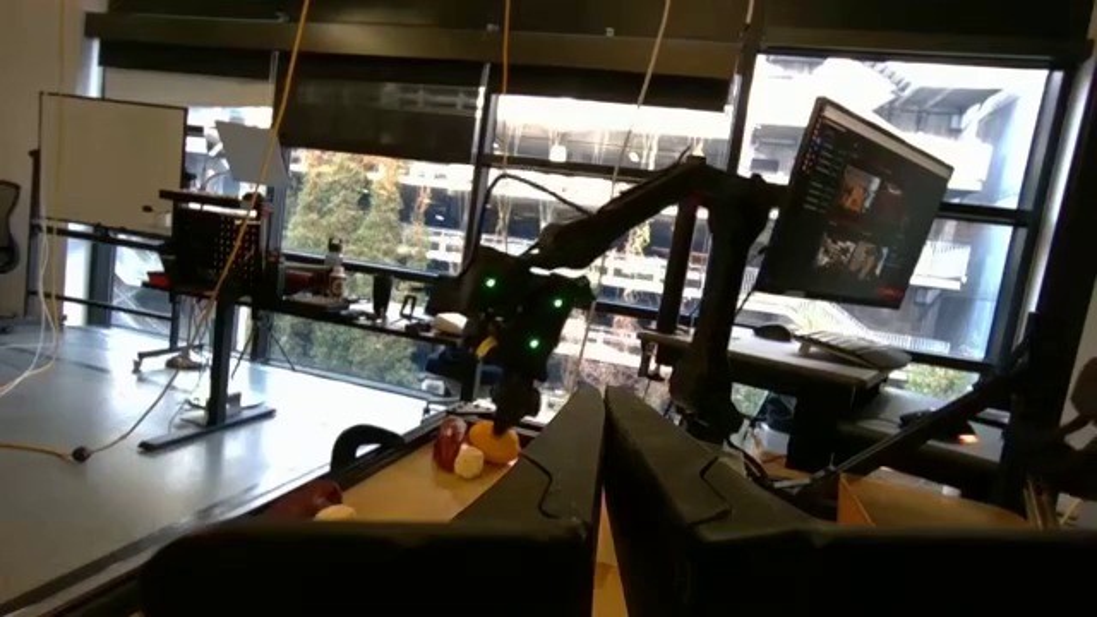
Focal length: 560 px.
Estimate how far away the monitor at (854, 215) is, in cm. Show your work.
Real size ≈ 34.3 cm
Endpoints: (822, 298), (887, 130)
Size in pixels = √((887 − 822)² + (298 − 130)²) = 180 px
Distance from the camera = focal length × real size / size in pixels = 560 × 34.3 / 180 = 106.7 cm
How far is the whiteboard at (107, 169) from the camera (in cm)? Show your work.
Real size ≈ 77.3 cm
Endpoints: (101, 225), (115, 101)
Size in pixels = √((115 − 101)² + (225 − 101)²) = 125 px
Distance from the camera = focal length × real size / size in pixels = 560 × 77.3 / 125 = 346.3 cm
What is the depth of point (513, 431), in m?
0.73
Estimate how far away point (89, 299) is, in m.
3.84
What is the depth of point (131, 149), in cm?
340.0
